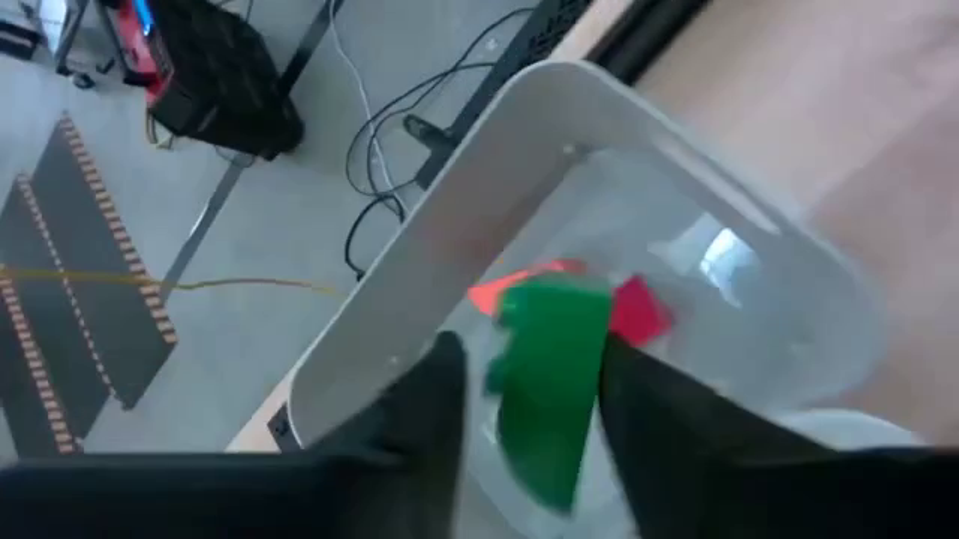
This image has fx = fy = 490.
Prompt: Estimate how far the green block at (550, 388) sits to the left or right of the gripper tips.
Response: 3 millimetres right.

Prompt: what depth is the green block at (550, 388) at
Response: Approximately 95 millimetres.

